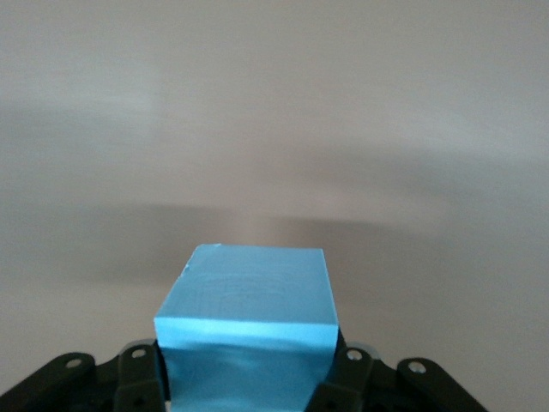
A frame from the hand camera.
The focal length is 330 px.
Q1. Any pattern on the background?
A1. Plain, with soft blurry shading

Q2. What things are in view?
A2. Blue block, black gripper fingers, grey surface

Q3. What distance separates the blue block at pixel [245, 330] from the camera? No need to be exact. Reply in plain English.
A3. Roughly 4 inches from the viewpoint.

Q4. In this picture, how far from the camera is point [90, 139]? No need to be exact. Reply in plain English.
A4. Approximately 10 inches.

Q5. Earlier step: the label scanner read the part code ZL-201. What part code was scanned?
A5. The scanned part code was ZL-201.

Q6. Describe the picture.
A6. A light-blue block sits between the black fingers of a gripper, in front of a plain greyish surface.

